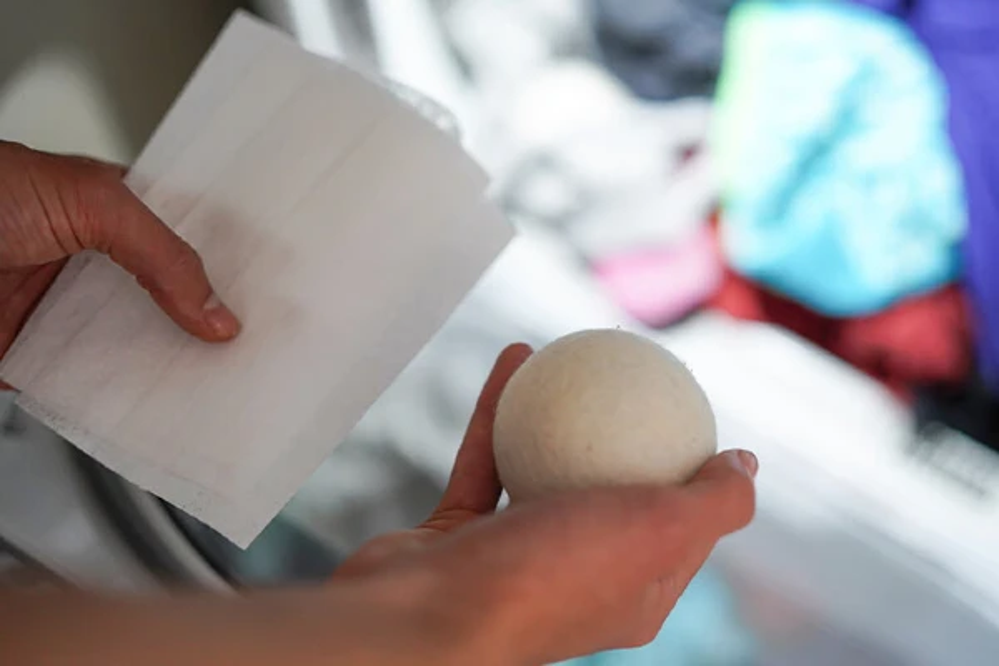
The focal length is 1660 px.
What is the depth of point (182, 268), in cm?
60.4
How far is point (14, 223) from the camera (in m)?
0.601
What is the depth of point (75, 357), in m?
0.624
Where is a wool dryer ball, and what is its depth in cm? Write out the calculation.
Location: (600, 417)
Edges: (493, 430), (710, 405)
Size in pixels = sqrt((710 - 493)^2 + (430 - 405)^2) = 218 px
True size: about 6.9 cm
Depth = focal length * true size / size in pixels = 1660 * 6.9 / 218 = 52.5 cm
